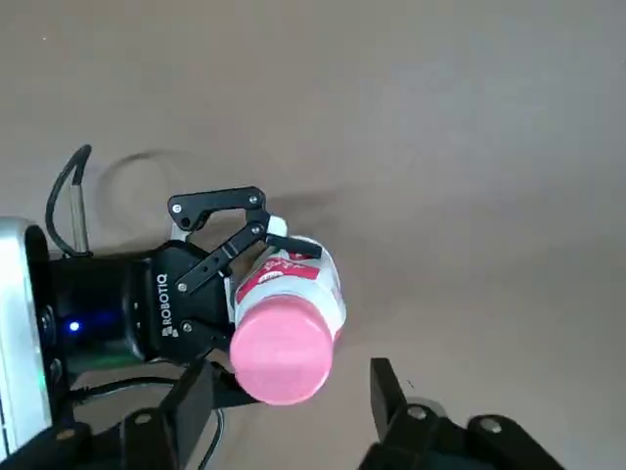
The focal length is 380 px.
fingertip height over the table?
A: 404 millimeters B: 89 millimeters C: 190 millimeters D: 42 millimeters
C

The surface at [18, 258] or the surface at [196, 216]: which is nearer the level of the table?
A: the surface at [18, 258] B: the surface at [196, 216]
B

